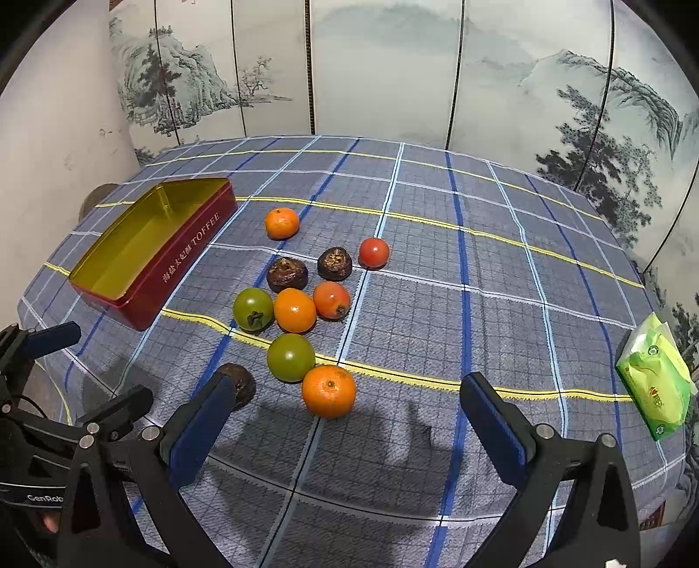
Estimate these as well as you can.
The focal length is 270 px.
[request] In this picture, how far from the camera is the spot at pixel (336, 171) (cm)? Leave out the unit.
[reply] 43.6
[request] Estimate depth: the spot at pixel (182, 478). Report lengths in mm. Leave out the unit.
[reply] 54
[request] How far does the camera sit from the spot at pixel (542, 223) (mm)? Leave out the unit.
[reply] 359
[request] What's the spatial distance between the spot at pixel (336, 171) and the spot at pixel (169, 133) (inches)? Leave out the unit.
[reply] 57.6
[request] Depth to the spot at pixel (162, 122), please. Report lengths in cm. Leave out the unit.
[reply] 106.1
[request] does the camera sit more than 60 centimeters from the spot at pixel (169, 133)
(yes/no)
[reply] Yes.
